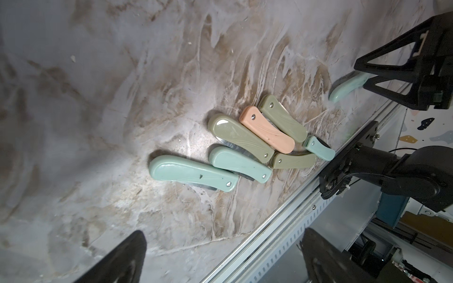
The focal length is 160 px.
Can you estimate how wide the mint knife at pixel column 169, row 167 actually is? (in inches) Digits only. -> 0.8
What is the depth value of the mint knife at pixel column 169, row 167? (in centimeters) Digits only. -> 13.7
